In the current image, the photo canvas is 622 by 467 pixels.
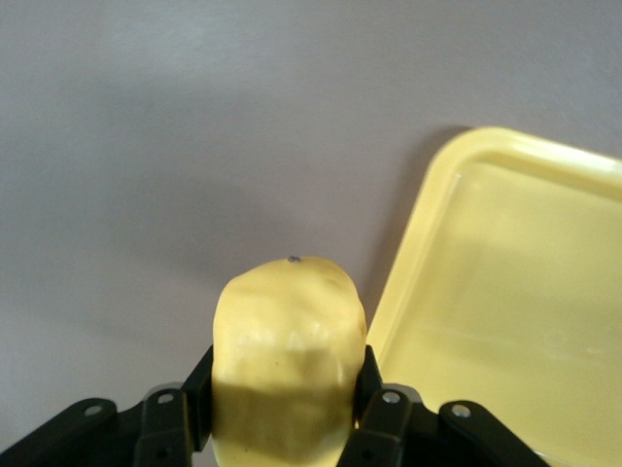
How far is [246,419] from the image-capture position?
131 mm

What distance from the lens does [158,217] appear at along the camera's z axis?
1.063 ft

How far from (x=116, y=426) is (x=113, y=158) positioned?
265mm

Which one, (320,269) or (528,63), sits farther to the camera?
(528,63)

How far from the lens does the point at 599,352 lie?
27.8cm

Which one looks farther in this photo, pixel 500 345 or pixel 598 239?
pixel 500 345

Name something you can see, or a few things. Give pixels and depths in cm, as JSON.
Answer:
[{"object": "lumpy yellow-tan potato", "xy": [289, 341], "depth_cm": 12.9}]

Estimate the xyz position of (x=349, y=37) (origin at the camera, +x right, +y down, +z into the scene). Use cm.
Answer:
(2.3, -13.2, 24.7)

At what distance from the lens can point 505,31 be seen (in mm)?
227

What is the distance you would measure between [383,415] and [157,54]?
28.9 centimetres

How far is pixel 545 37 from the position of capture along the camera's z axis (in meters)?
0.224

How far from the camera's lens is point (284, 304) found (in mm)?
133

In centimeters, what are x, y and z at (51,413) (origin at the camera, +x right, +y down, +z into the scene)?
(-31.0, 20.8, 44.2)

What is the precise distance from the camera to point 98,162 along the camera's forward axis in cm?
32.0

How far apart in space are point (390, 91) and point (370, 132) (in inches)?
1.15

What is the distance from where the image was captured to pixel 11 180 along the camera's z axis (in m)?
0.346

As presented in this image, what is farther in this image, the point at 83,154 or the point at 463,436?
the point at 83,154

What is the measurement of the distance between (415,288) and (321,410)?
17.8cm
